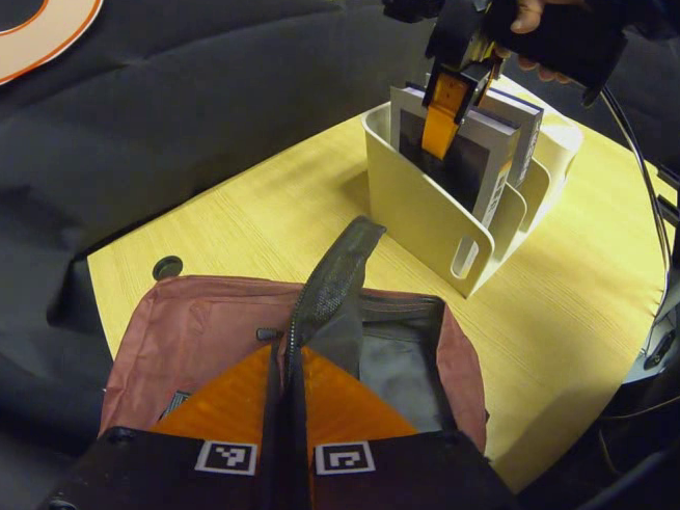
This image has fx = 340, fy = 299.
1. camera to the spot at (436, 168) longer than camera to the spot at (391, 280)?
no
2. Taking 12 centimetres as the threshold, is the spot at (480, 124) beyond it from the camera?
yes
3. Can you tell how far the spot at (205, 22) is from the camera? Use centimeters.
31 centimetres
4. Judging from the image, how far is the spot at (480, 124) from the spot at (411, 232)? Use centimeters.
21 centimetres
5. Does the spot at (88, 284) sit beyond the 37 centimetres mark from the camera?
yes
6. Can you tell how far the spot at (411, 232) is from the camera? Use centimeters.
47 centimetres
